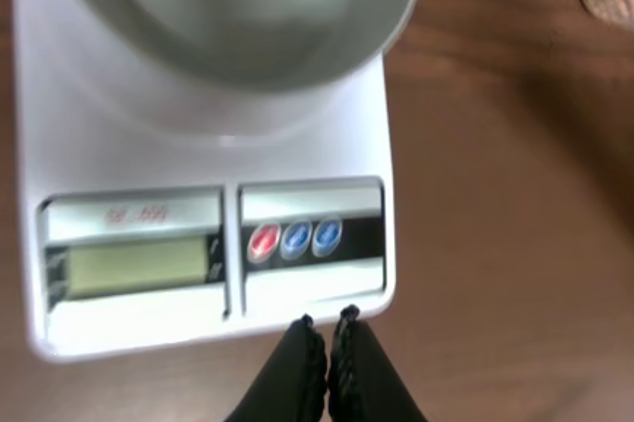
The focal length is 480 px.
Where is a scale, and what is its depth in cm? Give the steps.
Location: (206, 189)
Edges: (19, 140), (387, 130)
Span in the image = √((387 − 19)² + (140 − 130)²) = 368 px
True span ≈ 15.1 cm
Depth = focal length × true span / span in the image = 480 × 15.1 / 368 = 19.7 cm
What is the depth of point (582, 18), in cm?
30.4
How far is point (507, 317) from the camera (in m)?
0.264
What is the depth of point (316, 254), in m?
0.213
